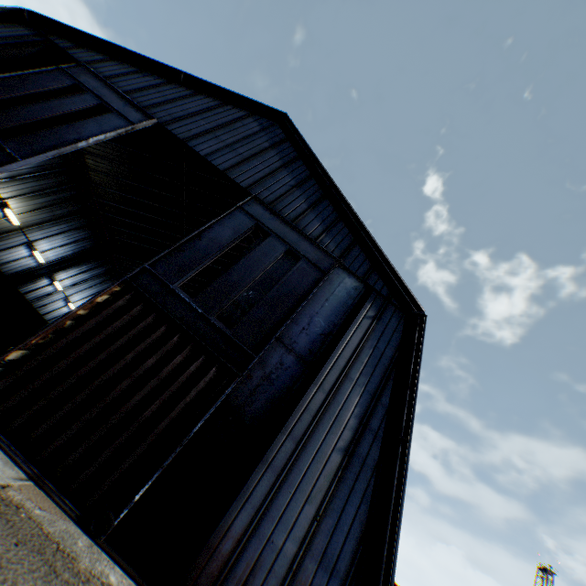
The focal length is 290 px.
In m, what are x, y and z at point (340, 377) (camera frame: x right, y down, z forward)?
(1.53, 2.75, 9.52)

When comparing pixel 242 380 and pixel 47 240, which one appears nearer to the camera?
pixel 242 380

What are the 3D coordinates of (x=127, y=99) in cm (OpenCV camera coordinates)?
(-743, -870, 1316)

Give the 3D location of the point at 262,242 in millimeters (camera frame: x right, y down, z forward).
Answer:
(-1176, -1948, 11234)

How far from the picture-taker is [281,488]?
294 inches

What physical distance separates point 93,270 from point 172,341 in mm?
27299

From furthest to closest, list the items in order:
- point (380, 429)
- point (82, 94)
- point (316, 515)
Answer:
point (82, 94) → point (380, 429) → point (316, 515)

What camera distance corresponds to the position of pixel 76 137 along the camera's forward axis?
11.1 m

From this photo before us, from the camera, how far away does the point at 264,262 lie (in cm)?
1077

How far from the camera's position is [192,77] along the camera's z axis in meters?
15.4

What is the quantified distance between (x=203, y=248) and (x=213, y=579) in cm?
878

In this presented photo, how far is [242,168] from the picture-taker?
43.8ft

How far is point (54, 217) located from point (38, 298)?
9.89m

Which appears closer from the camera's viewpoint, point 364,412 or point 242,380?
point 242,380

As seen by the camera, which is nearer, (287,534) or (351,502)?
(287,534)

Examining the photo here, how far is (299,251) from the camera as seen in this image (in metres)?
11.6

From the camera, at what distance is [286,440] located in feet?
26.5

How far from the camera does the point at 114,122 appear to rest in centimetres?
1218

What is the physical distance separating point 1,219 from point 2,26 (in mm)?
11978

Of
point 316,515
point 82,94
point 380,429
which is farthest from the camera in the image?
point 82,94

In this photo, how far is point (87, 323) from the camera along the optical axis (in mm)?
7898

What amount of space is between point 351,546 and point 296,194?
1260 cm

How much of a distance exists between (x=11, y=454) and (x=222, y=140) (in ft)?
44.1
